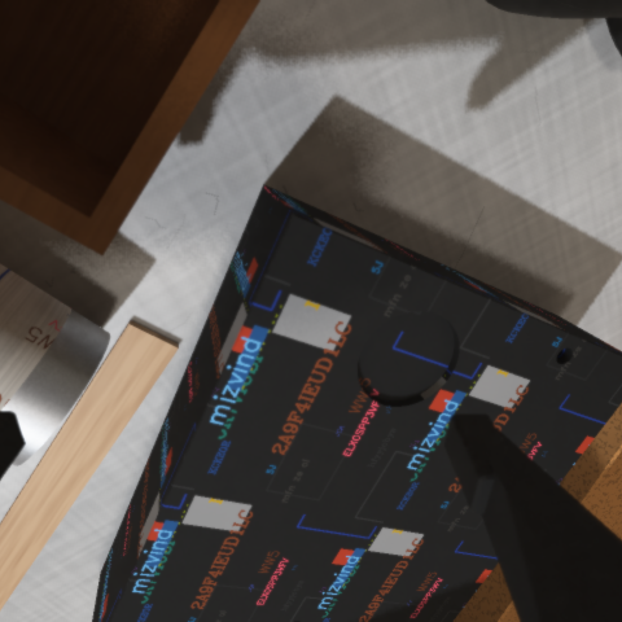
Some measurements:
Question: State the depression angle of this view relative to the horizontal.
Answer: 62 deg

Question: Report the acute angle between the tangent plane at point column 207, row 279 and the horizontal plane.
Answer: 0 deg

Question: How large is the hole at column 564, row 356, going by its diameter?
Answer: 0.7 centimeters

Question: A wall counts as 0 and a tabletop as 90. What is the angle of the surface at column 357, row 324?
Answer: 90 deg

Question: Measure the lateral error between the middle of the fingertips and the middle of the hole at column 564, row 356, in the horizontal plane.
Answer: 12.6 centimeters

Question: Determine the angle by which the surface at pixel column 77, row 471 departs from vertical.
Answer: 90 deg

